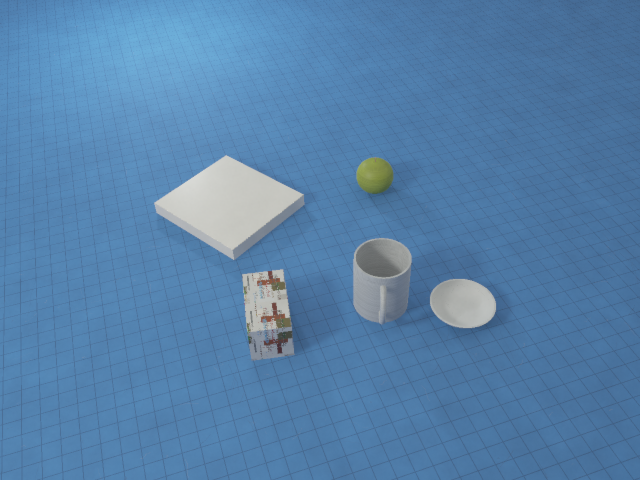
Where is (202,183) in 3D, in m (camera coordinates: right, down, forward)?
(-0.232, -0.112, 1.314)

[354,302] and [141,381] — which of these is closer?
[141,381]

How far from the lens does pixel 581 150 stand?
1.403 m

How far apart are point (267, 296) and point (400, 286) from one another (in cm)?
20.7

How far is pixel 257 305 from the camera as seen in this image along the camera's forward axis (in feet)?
3.342

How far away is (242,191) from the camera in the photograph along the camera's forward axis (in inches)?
50.88

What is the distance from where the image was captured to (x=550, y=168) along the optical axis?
1.361 m

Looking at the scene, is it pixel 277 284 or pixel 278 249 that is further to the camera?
pixel 278 249

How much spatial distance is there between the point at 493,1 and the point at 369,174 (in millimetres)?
976

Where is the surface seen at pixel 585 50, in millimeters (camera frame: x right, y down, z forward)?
(685, -489, 1717)

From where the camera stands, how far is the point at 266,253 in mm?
1203

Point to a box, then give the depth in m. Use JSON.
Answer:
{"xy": [267, 315], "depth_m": 1.003}

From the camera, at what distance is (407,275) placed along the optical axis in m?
1.031

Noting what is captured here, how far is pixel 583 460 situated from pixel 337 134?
0.844 metres

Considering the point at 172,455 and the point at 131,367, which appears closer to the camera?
the point at 172,455

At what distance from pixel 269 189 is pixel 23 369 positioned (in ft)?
1.764

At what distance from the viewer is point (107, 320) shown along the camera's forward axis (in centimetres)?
109.8

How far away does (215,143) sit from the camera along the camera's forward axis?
146.0cm
